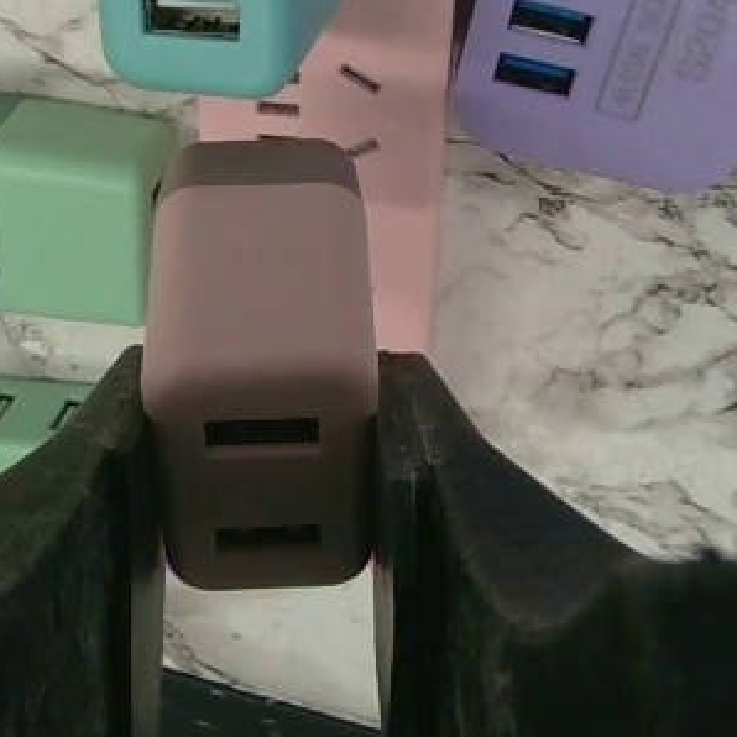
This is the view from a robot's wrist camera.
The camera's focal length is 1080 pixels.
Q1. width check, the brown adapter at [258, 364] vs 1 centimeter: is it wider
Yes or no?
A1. yes

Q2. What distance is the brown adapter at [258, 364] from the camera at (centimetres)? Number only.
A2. 11.5

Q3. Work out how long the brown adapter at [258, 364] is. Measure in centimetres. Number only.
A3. 5.6

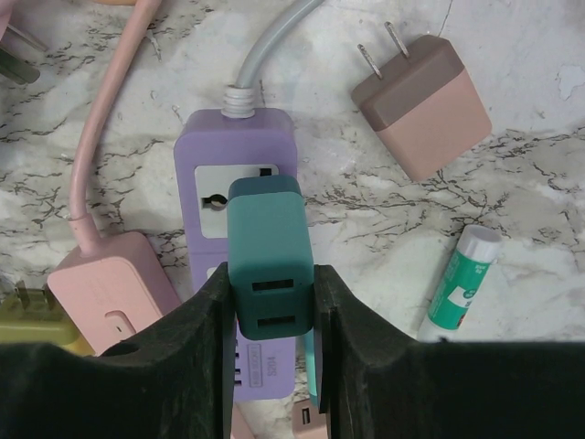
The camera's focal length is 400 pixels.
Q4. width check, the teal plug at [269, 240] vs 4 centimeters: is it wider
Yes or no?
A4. no

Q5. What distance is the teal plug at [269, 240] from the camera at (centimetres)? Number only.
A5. 12.7

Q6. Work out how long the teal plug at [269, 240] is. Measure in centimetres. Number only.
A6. 5.7

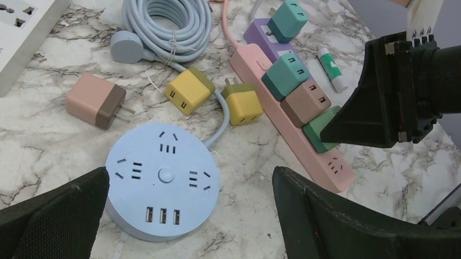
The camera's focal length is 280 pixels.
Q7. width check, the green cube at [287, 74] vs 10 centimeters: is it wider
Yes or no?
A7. no

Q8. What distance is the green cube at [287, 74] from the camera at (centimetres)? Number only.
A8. 33.6

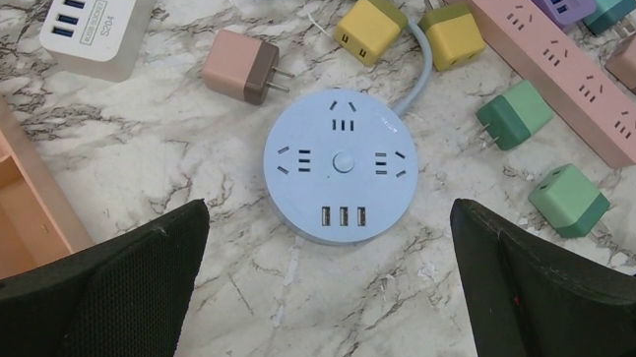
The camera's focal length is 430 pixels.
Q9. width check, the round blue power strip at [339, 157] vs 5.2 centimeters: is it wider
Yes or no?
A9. yes

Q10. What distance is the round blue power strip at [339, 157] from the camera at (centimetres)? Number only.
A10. 29.1

